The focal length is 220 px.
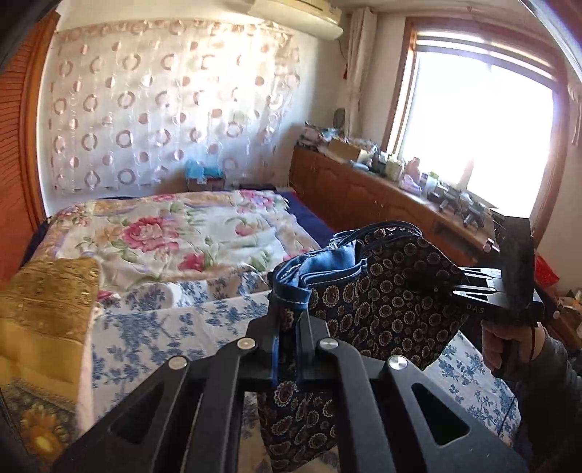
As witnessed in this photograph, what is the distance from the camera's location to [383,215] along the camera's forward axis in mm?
1369

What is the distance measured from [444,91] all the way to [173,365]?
205.7cm

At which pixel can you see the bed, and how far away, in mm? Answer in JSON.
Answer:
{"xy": [164, 320], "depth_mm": 232}

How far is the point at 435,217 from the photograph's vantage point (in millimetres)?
1066

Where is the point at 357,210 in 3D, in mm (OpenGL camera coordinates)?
(492, 225, -1557)

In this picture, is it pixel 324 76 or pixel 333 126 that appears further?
pixel 333 126

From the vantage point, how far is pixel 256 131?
1763 millimetres

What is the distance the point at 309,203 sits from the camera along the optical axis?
6.631ft

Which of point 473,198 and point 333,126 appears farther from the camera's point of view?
point 333,126

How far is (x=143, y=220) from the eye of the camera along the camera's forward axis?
86.1cm

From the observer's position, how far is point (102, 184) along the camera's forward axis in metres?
1.286

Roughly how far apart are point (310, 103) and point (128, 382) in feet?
7.538

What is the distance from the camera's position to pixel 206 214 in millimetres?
1016

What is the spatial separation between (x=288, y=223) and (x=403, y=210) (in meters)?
0.721

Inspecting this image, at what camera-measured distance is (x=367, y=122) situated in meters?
1.735

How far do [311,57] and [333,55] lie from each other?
285 millimetres

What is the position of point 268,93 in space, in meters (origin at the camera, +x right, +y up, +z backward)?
(-0.173, 1.268, -1.608)

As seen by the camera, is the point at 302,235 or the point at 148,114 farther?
the point at 148,114
